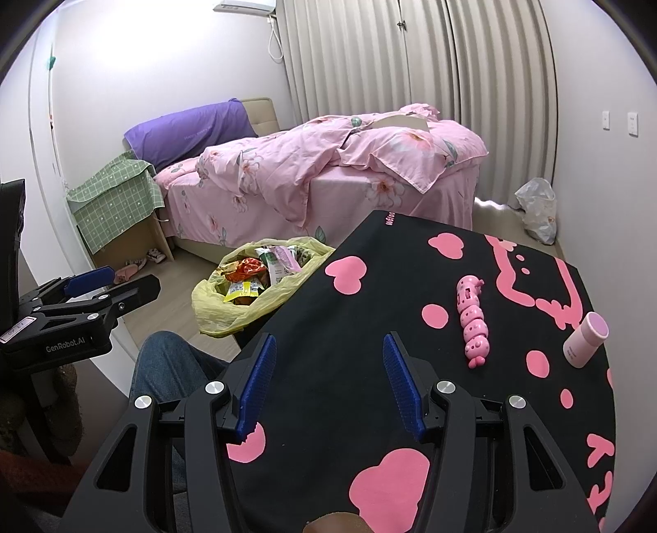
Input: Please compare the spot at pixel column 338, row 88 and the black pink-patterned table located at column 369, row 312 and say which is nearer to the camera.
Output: the black pink-patterned table located at column 369, row 312
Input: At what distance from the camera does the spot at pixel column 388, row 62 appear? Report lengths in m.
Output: roughly 1.650 m
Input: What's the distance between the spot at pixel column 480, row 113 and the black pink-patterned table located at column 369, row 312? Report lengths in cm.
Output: roughly 217.1 cm
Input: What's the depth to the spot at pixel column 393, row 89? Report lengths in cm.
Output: roughly 180.4 cm
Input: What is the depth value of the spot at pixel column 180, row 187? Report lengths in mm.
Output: roughly 1205 mm
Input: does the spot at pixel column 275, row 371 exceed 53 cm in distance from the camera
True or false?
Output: false
